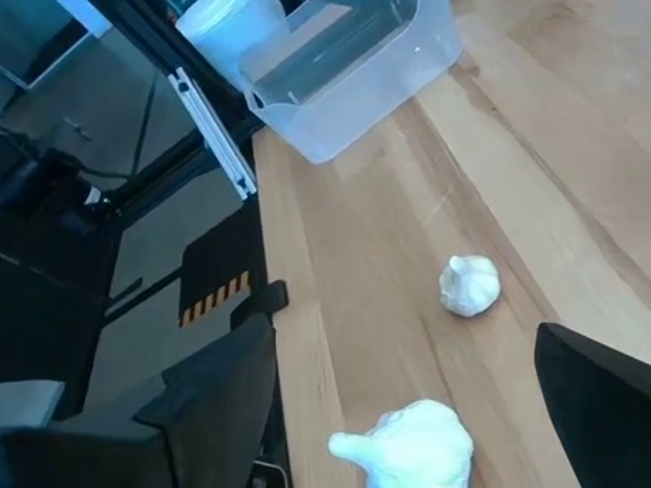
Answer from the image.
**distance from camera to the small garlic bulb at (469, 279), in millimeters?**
I'd estimate 261 mm.

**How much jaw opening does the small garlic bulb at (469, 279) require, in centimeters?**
About 3.4 cm across.

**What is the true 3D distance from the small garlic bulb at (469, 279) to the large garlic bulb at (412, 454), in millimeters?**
102 mm or so.

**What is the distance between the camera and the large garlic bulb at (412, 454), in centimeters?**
The depth is 20.3 cm.

